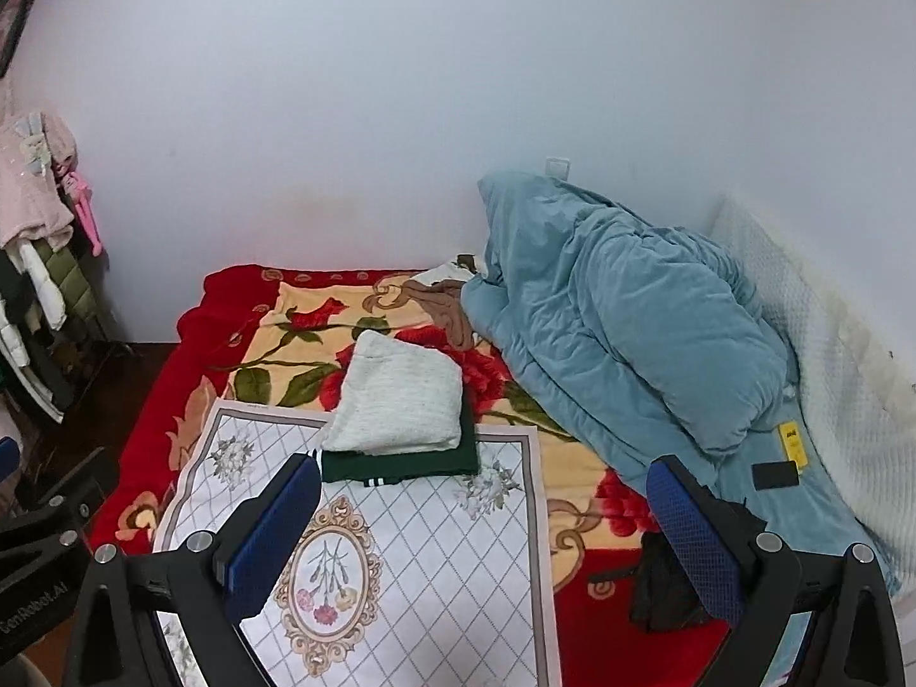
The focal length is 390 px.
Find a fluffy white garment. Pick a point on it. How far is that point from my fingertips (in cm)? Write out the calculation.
Where the fingertips would meet: at (489, 448), depth ≈ 12.9 cm
Fluffy white garment: at (398, 390), depth ≈ 78.8 cm
Forward = object depth − fingertip depth = 78.8 − 12.9 = 65.9 cm
Right of the fingertips ≈ -18.3 cm
Down from the fingertips ≈ 6.6 cm
Distance = √(forward² + right² + down²) = √(65.9² + (-18.3)² + 6.6²) = 68.7 cm
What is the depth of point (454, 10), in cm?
83.8
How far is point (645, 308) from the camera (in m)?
0.786
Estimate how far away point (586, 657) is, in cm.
53.3
